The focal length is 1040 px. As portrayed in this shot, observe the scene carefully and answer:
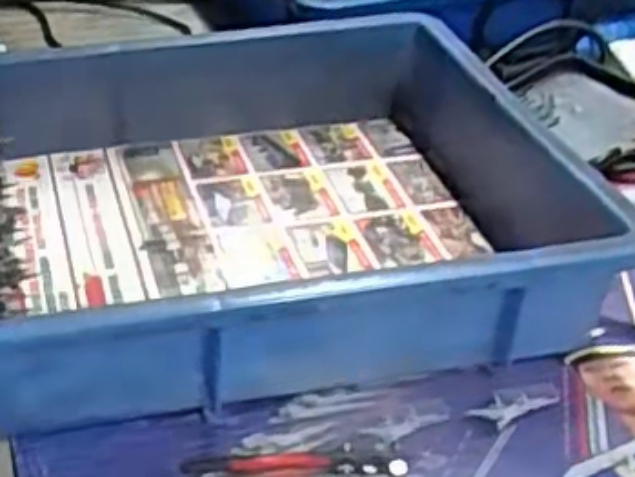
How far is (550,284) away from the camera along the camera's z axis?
1.677ft

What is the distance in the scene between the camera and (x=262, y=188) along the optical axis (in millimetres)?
679

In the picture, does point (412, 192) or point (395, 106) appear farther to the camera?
point (395, 106)

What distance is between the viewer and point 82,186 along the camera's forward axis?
66.2cm

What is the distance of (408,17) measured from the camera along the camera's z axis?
750 millimetres

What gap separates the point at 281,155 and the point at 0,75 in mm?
199

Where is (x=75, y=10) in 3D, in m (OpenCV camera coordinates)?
(-0.215, -0.204, 0.906)

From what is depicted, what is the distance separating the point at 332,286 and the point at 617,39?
0.450 m

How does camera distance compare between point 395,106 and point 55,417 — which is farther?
point 395,106

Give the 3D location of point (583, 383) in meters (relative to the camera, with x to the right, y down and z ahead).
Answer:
(0.131, 0.072, 0.546)

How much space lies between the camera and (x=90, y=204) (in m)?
0.655

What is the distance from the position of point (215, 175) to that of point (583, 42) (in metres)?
0.310

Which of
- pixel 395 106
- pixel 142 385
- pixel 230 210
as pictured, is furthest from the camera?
pixel 395 106

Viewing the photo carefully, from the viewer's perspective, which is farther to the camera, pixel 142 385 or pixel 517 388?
pixel 517 388

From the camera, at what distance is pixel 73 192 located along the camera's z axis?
2.166ft

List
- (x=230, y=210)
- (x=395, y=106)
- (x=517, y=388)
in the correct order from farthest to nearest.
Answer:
(x=395, y=106) > (x=230, y=210) > (x=517, y=388)

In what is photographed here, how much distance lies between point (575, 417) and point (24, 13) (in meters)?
0.600

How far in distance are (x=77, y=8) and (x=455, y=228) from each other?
17.17 inches

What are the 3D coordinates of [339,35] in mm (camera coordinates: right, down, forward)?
(14, -141, 732)

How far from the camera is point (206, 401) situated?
0.497 m

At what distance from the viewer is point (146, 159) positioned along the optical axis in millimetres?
707

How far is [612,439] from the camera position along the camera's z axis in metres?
0.520

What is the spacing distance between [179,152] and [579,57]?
31.4 centimetres
